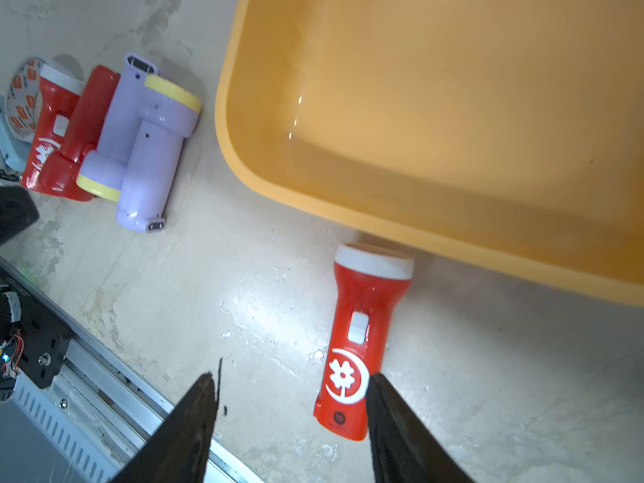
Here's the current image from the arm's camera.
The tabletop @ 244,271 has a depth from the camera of 23.1 centimeters.
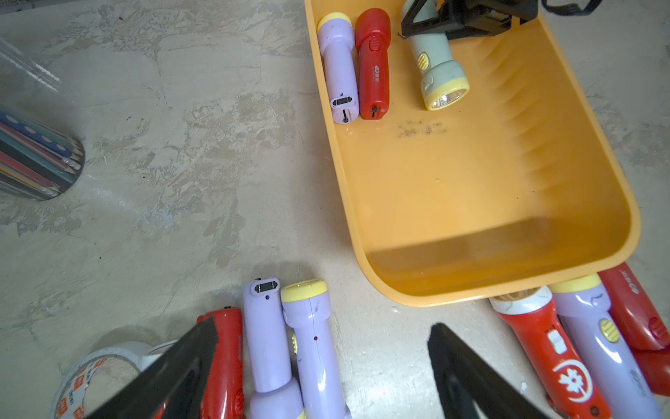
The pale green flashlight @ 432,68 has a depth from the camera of 26.3 centimeters.
